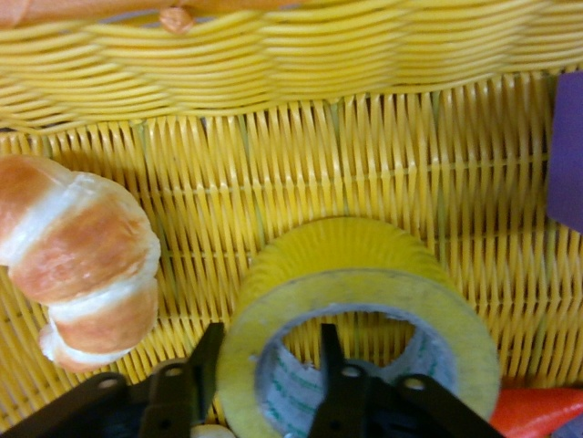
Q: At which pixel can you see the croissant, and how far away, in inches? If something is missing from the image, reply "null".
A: 77,251, 5 inches
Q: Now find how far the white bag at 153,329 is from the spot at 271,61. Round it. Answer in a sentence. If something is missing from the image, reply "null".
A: null
